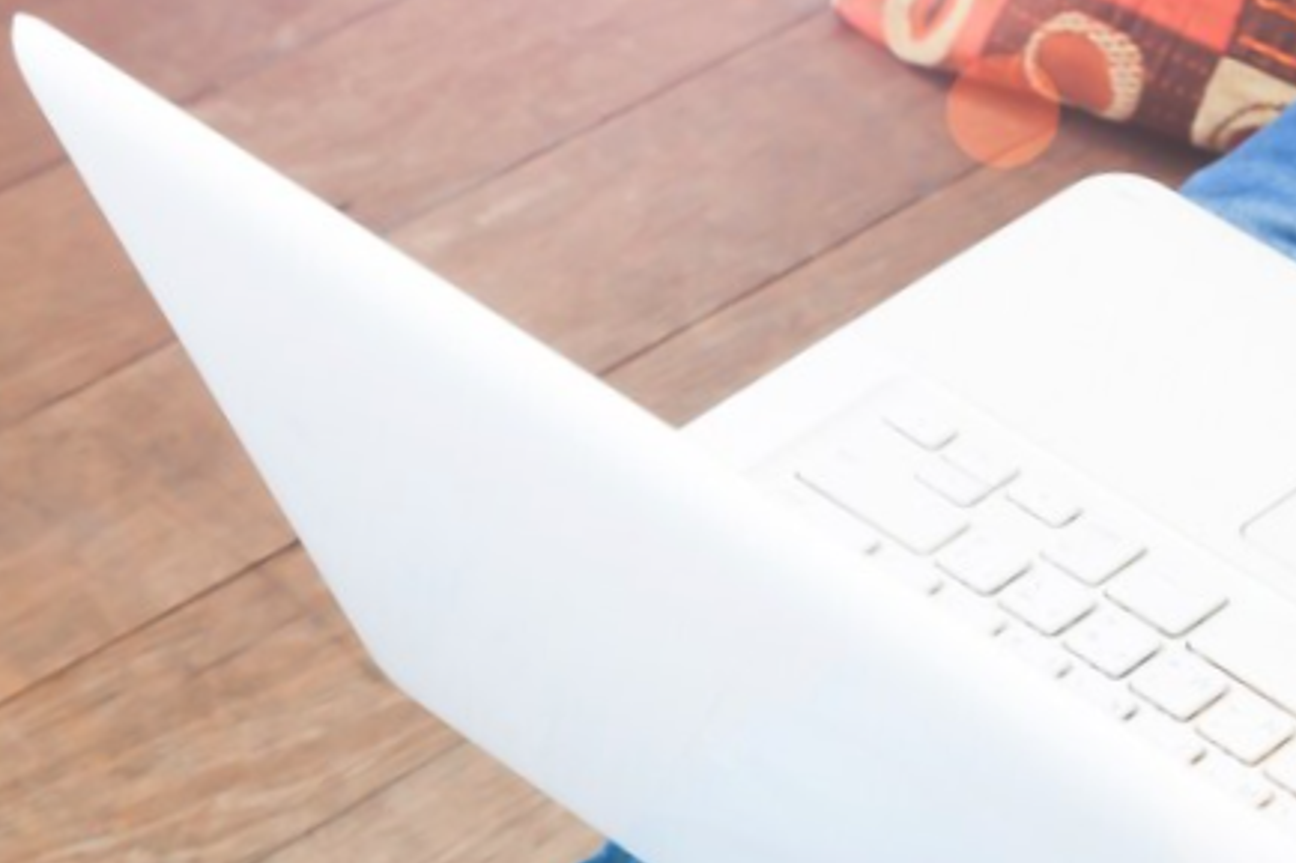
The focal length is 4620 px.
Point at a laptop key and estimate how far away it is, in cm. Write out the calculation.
Location: (885, 503)
Edge pixels: (801, 464), (954, 536)
Size in pixels = √((954 - 801)² + (536 - 464)²) = 169 px
Physical size ≈ 3.2 cm
Depth = focal length × physical size / size in pixels = 4620 × 3.2 / 169 = 87.5 cm
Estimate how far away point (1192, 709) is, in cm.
84.9
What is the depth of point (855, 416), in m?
0.90
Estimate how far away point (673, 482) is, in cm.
68.3
